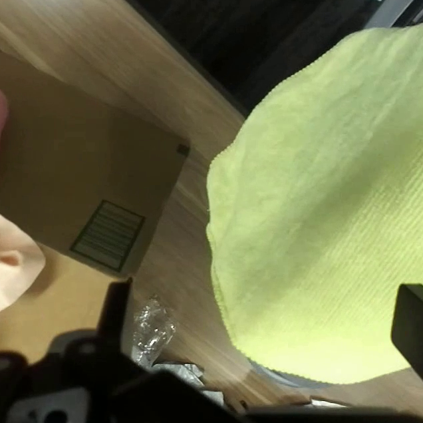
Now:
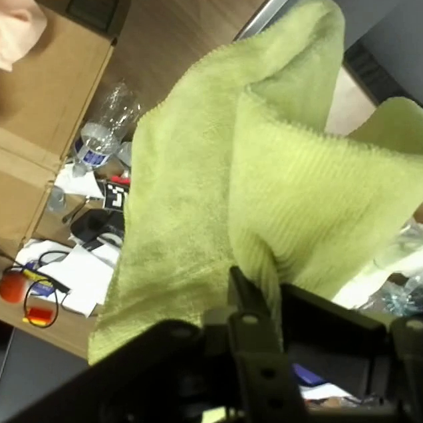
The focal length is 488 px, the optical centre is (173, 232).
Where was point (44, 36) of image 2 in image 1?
[41, 278]
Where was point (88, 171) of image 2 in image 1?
hidden
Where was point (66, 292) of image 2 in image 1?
out of view
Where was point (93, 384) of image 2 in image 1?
on the gripper
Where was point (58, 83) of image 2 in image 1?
[59, 328]
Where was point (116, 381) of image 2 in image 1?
on the gripper
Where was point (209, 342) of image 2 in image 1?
on the gripper
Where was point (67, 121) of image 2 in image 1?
hidden
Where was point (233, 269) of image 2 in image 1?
moved
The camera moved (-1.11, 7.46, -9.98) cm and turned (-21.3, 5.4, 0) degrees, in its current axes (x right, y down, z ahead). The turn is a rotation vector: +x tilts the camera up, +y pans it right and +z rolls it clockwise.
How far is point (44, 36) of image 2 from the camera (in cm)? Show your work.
Match in image 1: (41, 278)
Lens distortion: small
With the camera's turn undone = (41, 278) rotated by (21.3, -5.4, 0) degrees = (-16, 91)
Disparity in x = -16 - 44 = -60 px
Pixels from centre = -16 - 173 = -189 px
Depth = (focal length * move right - pixels from centre * move ahead) / disparity = (488 * (-1.11) - (-189) * (-9.98)) / (-60) = (-541.68 - 1886.22) / (-60) = -2427.9 / (-60) = 40.5 cm
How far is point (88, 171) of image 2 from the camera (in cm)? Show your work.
Match in image 1: hidden, so can't triangulate
Depth by eye: about 90.1 cm
